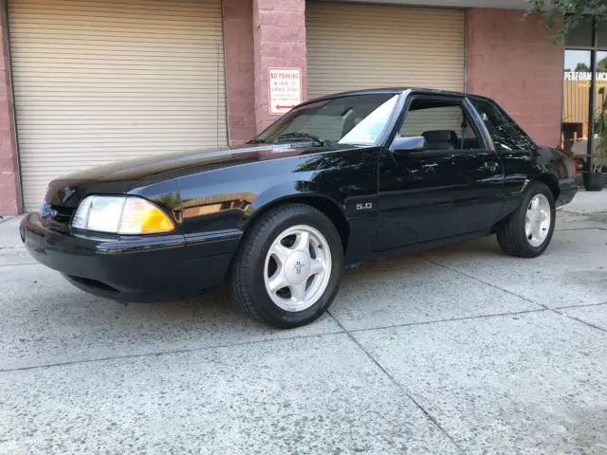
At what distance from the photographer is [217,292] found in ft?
13.7

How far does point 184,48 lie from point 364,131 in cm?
600

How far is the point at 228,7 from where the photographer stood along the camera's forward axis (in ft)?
28.9

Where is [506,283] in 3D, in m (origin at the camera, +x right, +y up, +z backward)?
(1.67, -0.46, -4.36)

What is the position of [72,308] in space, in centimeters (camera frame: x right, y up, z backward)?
(-169, -59, -388)

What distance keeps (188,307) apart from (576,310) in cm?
274

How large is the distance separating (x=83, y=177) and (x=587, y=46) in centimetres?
1133

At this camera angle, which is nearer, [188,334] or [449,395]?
[449,395]

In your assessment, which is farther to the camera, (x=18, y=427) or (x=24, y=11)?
(x=24, y=11)

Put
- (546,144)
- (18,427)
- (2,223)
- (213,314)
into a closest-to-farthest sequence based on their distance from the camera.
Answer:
(18,427), (213,314), (2,223), (546,144)

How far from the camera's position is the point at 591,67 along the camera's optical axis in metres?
11.2

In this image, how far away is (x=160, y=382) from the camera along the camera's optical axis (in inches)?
105

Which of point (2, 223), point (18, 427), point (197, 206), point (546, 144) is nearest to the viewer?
point (18, 427)

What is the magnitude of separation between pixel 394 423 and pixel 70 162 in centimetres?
790

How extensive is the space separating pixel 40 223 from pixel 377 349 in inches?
86.9

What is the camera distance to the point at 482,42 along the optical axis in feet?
33.6

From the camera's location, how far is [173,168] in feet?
10.1

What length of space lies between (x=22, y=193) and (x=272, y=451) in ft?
26.0

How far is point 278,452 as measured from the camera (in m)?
2.06

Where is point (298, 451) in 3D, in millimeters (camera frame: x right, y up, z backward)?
(-20, -876, -2070)

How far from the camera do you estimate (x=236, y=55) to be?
8961 mm

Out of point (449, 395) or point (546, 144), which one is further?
point (546, 144)

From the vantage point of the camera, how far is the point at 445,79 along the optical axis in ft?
34.1
